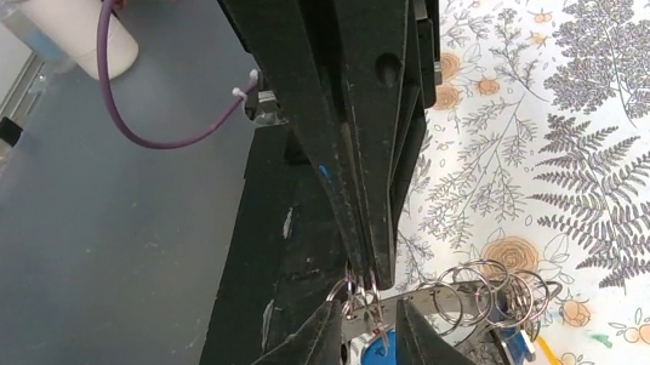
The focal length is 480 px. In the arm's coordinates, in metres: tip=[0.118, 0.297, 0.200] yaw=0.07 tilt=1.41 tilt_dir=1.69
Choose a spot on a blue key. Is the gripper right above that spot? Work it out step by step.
Blue key: at (377, 361)
Where the gripper would land: (392, 345)
Offset right in the image ≈ -0.007 m
Offset up in the image ≈ -0.004 m
Image right, in the arm's axes = (cos(yaw), sin(yaw)) = (cos(0.07), sin(0.07)) = (0.998, 0.070)
Image up, in the arm's axes = (-sin(yaw), cos(yaw)) = (-0.070, 0.998)
Move = offset right * image right + offset up * image up = -0.007 * (0.998, 0.070) + (-0.004) * (-0.070, 0.998) = (-0.007, -0.004) m
Goal = tip + move = (0.118, 0.297) + (-0.007, -0.004) = (0.111, 0.293) m
Length of the move = sqrt((-0.007)^2 + (-0.004)^2) = 0.008 m
Lined up (within 0.02 m)? 0.008 < 0.02, so yes
